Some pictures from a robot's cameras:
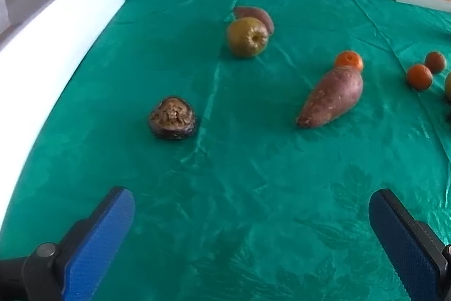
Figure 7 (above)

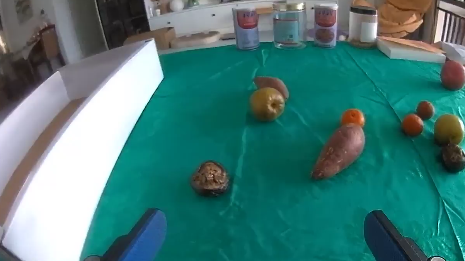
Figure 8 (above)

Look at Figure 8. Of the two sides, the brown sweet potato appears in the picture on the right.
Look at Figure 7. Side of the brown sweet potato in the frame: right.
